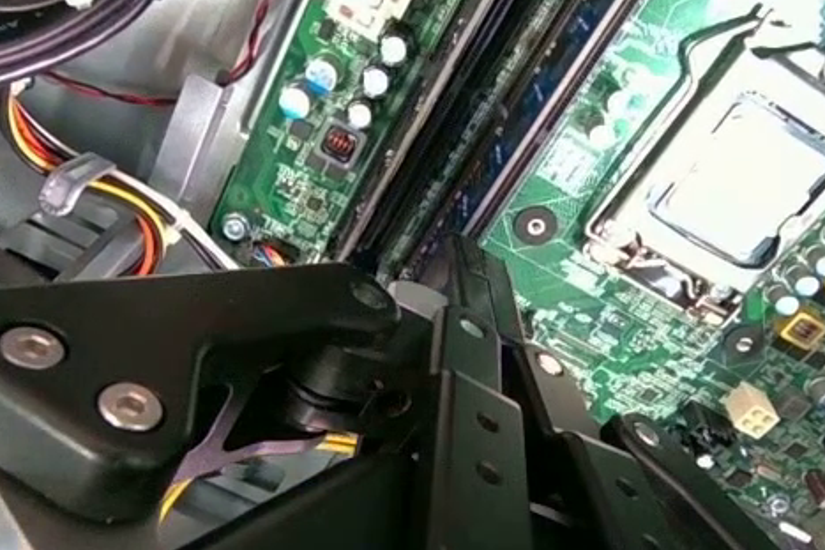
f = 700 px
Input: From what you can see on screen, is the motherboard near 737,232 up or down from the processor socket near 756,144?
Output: Down
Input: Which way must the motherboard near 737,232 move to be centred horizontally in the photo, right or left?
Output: Left
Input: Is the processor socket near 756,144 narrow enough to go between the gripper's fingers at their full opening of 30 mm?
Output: No
